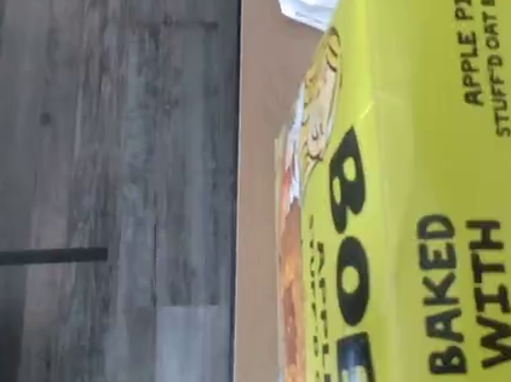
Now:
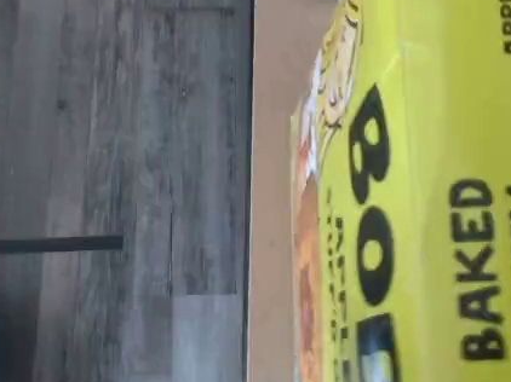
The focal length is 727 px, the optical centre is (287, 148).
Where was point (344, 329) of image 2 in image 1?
[325, 345]
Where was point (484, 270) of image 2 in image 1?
[448, 294]
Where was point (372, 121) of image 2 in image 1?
[350, 159]
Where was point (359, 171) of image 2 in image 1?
[338, 202]
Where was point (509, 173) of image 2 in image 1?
[469, 208]
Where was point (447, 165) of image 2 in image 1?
[415, 202]
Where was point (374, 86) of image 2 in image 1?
[352, 128]
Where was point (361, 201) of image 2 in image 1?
[340, 230]
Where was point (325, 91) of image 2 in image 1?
[307, 124]
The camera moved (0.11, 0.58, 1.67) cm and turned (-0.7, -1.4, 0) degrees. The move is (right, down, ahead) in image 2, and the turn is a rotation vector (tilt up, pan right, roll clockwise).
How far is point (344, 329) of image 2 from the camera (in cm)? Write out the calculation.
Same point in image 1: (325, 345)
Lens distortion: small
Corrected for the turn = (325, 345) rotated by (0.7, 1.4, 0) degrees = (343, 336)
Disparity in y = 336 − 329 = 7 px, too small to triangulate
Depth ≈ 15.7 cm
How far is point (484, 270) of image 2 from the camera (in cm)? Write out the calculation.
Same point in image 1: (448, 294)
Lens distortion: small
Corrected for the turn = (448, 294) rotated by (0.7, 1.4, 0) degrees = (466, 286)
Disparity in x = 466 − 484 = -18 px
Pixels from centre = 466 − 287 = 179 px
Depth = (focal length × move right − pixels from centre × move ahead) / disparity = (727 × 0.11 − 179 × 1.67) / (-18) = (79.97 − 298.93) / (-18) = -218.96 / (-18) = 12.2 cm
